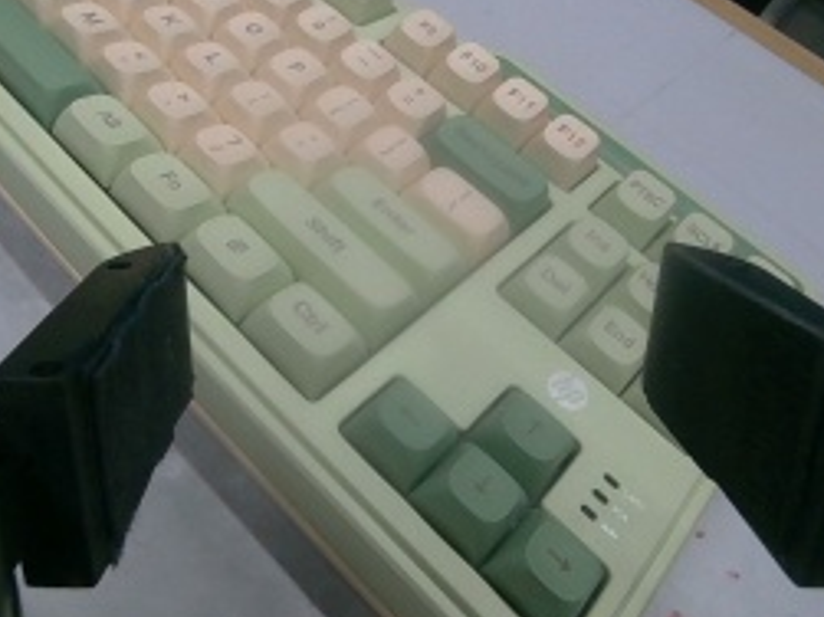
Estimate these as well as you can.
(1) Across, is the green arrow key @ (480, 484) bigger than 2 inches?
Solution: no
